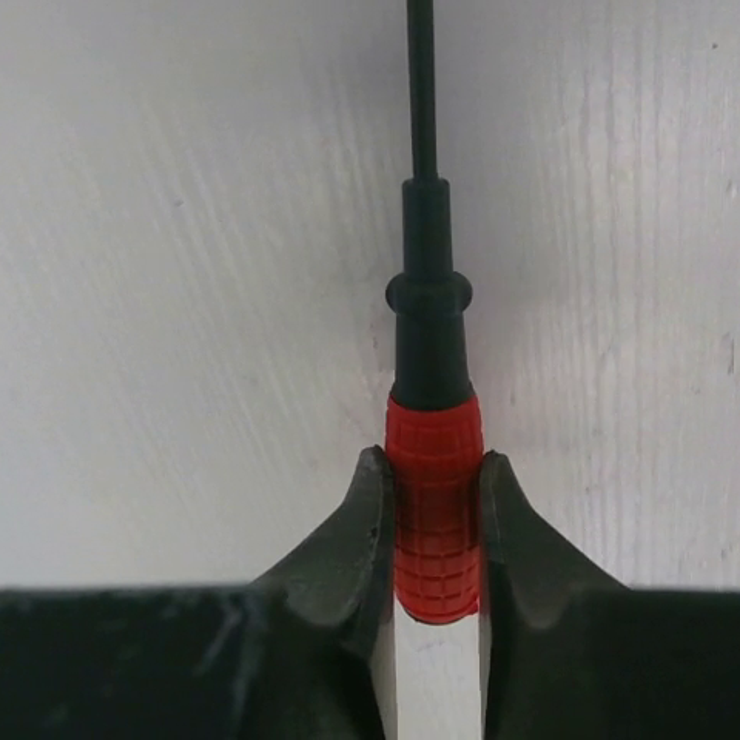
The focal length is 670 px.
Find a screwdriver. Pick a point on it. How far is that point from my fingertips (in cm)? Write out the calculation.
Where the fingertips would meet: pixel (443, 455), depth ≈ 14.9 cm
Screwdriver: pixel (433, 509), depth ≈ 13.2 cm
Forward = object depth - fingertip depth = 13.2 - 14.9 = -1.7 cm
Right of the fingertips ≈ -0.2 cm
Down from the fingertips ≈ 0.9 cm
Straight-line distance = √(forward² + right² + down²) = √((-1.7)² + (-0.2)² + 0.9²) = 1.9 cm
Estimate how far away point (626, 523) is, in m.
0.189
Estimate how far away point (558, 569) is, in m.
0.080
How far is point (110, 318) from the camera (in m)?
0.160
